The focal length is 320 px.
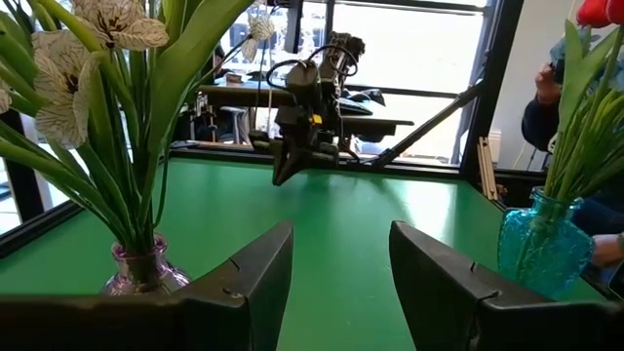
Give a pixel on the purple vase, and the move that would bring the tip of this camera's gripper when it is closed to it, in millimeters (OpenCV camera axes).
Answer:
(146, 278), offset (-107, 38, 70)

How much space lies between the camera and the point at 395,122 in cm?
119.8

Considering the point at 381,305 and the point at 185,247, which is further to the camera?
the point at 185,247

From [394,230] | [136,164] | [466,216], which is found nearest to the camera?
[394,230]

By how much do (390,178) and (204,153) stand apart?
468 mm

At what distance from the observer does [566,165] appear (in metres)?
0.328

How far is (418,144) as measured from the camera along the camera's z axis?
0.817 meters

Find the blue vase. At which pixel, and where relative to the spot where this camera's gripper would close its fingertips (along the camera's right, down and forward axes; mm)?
(546, 248), offset (244, 57, 233)

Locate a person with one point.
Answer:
(539,121)

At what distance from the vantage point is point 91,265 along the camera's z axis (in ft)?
1.251

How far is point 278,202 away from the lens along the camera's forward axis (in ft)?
1.941

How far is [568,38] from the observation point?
1.075 ft

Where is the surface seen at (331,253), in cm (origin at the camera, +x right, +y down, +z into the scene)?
(2.2, 10.6, 44.5)

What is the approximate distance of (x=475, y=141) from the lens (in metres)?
0.755

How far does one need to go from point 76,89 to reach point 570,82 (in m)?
0.423

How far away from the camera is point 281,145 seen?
600 mm

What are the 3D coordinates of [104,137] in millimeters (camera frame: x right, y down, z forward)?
(-94, -18, 140)

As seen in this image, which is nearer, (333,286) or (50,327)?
(50,327)

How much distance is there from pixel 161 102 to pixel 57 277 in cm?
34.7

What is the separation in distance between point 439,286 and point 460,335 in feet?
0.036
